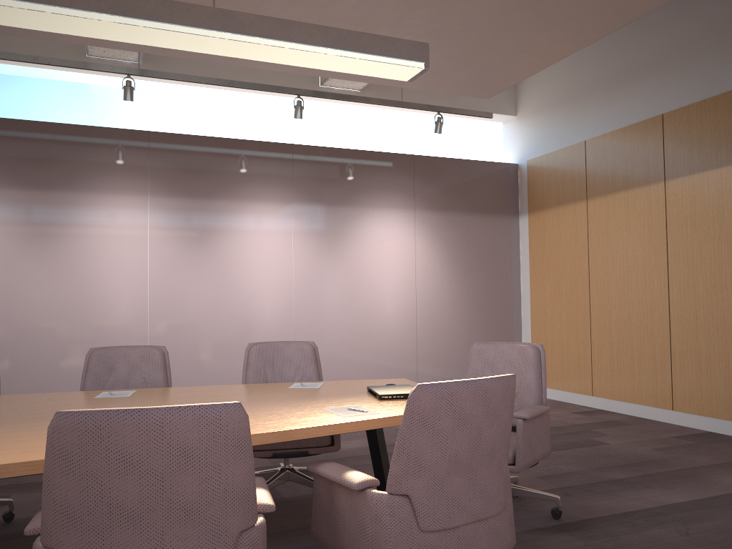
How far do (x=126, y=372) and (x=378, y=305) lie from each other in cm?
401

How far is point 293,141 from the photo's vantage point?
7601 millimetres

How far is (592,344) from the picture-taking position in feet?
23.4

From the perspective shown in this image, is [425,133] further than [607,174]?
Yes

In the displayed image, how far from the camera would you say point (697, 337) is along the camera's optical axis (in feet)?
19.3

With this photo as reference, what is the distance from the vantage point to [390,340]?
7609mm

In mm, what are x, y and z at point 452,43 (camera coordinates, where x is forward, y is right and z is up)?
(4637, 635, 1692)

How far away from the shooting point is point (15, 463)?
1839 millimetres

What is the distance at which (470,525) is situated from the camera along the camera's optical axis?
208cm

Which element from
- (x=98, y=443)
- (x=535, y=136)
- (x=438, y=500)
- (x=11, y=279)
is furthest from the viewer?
(x=535, y=136)

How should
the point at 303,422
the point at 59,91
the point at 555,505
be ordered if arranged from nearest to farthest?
the point at 303,422
the point at 555,505
the point at 59,91

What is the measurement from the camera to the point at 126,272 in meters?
6.50

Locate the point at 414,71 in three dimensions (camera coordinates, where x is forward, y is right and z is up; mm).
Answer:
(3279, 253, 1052)

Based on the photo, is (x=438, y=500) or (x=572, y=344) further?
(x=572, y=344)

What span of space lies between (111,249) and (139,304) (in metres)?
0.62

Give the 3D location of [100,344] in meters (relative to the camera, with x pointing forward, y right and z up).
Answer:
(6.37, -2.67, -0.71)

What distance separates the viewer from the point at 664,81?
626 centimetres

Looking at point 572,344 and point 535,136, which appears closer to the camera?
point 572,344

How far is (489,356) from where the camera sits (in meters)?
3.88

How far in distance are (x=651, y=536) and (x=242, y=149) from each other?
5460 mm

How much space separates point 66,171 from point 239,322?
2.31 m

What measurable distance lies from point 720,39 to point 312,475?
5169mm

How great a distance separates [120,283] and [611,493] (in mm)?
4926
